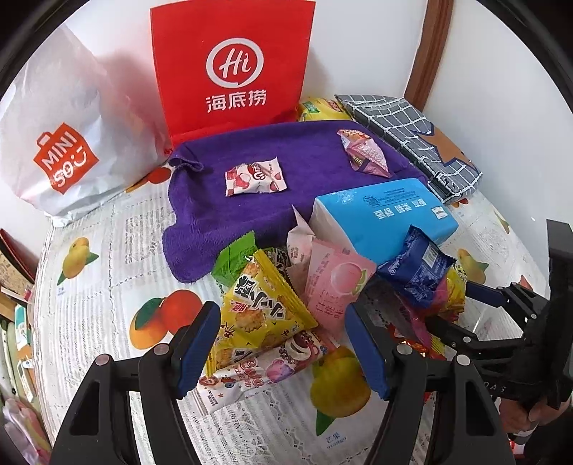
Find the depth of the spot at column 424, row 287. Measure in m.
Roughly 0.142 meters.
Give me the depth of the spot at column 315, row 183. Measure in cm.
Looks like 29.0 centimeters.
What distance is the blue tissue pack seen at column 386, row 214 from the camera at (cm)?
Its depth is about 18.3 centimeters.
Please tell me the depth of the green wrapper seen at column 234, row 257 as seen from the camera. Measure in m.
0.167 meters, roughly.
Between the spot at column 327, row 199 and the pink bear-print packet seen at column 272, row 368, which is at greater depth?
The spot at column 327, row 199 is more distant.
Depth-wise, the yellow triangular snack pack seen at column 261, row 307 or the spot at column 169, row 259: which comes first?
the yellow triangular snack pack seen at column 261, row 307
